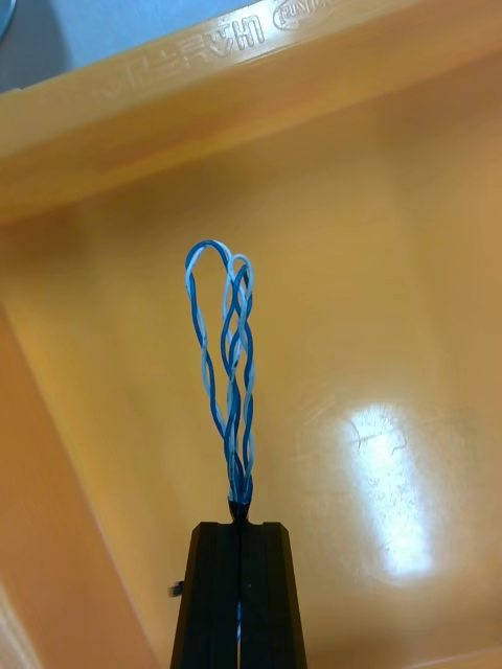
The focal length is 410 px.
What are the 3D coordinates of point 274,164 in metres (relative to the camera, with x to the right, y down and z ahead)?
(0.015, -0.076, 0.185)

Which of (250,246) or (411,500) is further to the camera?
(411,500)

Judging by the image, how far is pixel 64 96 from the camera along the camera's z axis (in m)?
0.121

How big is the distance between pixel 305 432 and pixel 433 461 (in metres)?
0.068

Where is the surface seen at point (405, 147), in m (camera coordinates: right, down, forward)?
(0.073, -0.083, 0.182)

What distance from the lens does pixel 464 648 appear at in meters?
0.232

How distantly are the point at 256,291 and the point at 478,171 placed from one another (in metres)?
0.113

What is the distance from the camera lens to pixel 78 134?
12.7 centimetres

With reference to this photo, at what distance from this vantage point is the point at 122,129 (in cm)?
13.5

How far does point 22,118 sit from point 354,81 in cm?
12.2

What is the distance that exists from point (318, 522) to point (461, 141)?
19.9 cm

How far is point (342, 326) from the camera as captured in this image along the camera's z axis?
19.9cm

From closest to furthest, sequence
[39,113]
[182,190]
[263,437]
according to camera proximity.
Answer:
1. [39,113]
2. [182,190]
3. [263,437]

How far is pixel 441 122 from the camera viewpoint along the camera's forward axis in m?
0.180

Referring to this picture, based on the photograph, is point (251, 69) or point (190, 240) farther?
point (190, 240)

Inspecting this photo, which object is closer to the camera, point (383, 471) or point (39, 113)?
point (39, 113)

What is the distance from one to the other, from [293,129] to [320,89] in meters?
0.024

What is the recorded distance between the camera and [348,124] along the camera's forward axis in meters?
0.181

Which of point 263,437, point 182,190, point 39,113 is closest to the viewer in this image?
point 39,113

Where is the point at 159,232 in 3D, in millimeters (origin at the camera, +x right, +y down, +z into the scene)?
(-38, -47, 192)

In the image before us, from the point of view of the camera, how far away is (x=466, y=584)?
0.225 m

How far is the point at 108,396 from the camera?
20.9 centimetres

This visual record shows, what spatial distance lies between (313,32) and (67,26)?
0.402 feet
